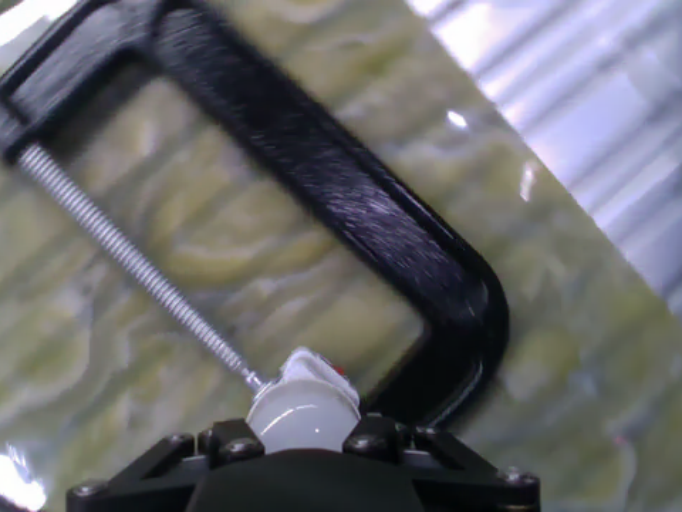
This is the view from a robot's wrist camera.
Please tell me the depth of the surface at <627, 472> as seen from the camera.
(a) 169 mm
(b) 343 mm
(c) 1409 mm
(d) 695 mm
(b) 343 mm
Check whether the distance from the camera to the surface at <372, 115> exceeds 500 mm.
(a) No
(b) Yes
(a) No
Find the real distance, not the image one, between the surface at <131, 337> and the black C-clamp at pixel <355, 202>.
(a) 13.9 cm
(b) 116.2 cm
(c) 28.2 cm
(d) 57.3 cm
(a) 13.9 cm
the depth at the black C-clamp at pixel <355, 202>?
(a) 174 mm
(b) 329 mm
(b) 329 mm
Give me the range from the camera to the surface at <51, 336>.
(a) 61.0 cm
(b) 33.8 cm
(b) 33.8 cm
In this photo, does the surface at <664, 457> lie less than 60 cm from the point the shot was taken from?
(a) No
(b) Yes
(b) Yes
